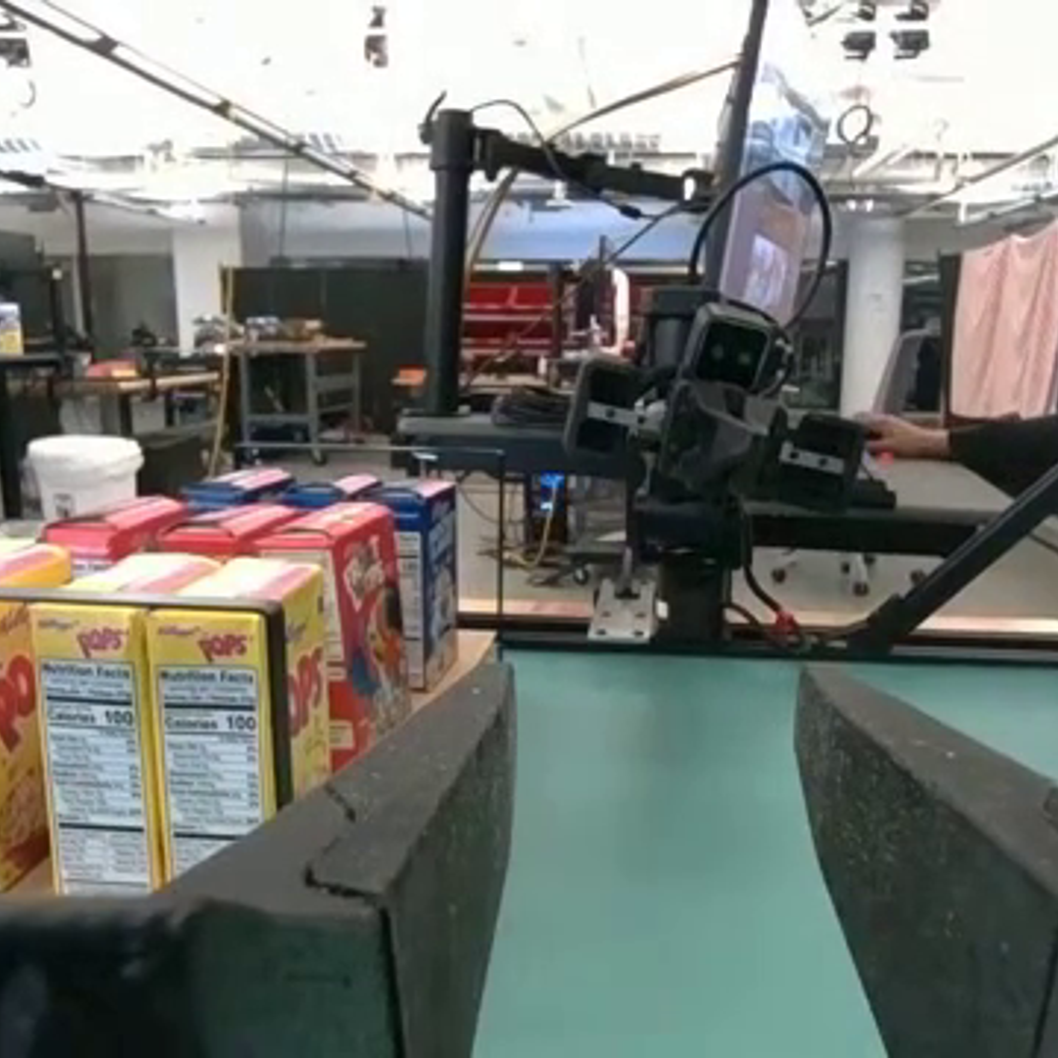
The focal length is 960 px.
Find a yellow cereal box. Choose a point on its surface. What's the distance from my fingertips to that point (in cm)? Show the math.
Where the fingertips would meet: at (661, 704), depth ~ 11.0 cm
Yellow cereal box: at (221, 692), depth ~ 33.3 cm
Forward = object depth - fingertip depth = 33.3 - 11.0 = 22.3 cm
Right of the fingertips ~ -13.3 cm
Down from the fingertips ~ 3.5 cm
Distance = sqrt(forward**2 + right**2 + down**2) = sqrt(22.3**2 + (-13.3)**2 + 3.5**2) = 26.2 cm
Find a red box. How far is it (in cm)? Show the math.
Location: (221, 533)
Edge pixels: (159, 546), (292, 522)
Size in pixels = sqrt((292 - 159)**2 + (546 - 522)**2) = 135 px
Actual size ~ 6.4 cm
Distance from the camera = focal length * actual size / size in pixels = 960 * 6.4 / 135 = 45.5 cm
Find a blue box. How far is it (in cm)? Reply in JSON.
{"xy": [424, 501], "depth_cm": 56.5}
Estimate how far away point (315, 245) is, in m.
5.327
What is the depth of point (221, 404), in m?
4.961
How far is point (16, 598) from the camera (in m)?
0.340
